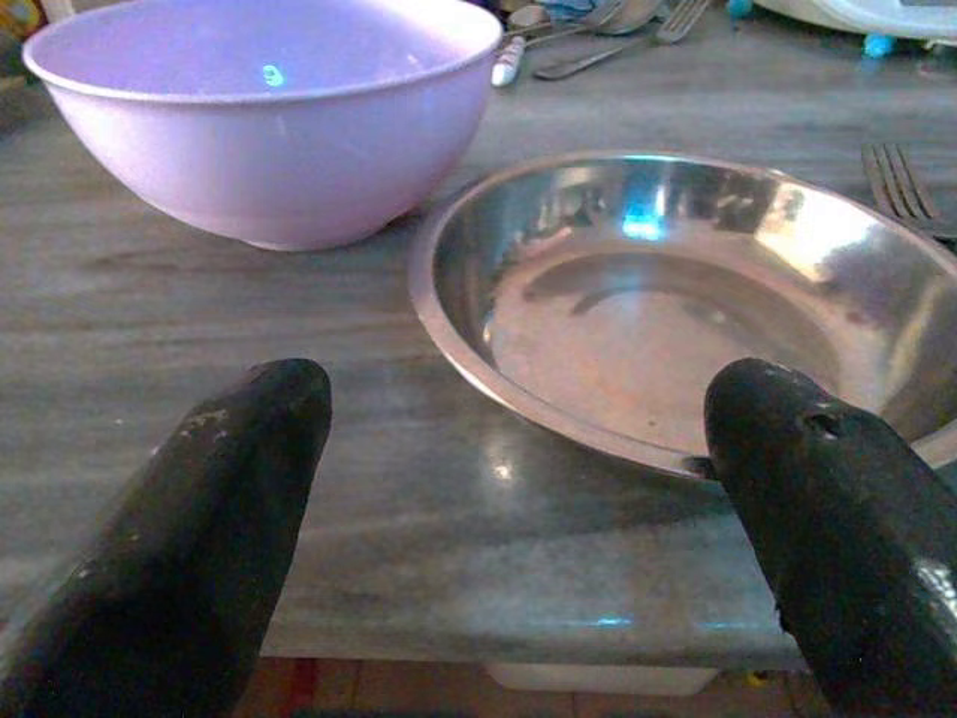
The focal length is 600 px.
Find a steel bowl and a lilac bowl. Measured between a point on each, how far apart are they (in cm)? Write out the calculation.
Steel bowl: pixel (589, 284), depth ≈ 18.7 cm
Lilac bowl: pixel (277, 123), depth ≈ 14.2 cm
Gap in the image plane ≈ 8.9 cm
Depth gap = 18.7 - 14.2 = 4.5 cm
Straight-line distance = √(gap in the image plane² + depth gap²) = √(8.9² + 4.5²) = 10.0 cm
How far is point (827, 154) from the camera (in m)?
0.277
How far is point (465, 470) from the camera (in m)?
0.137
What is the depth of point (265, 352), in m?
0.166
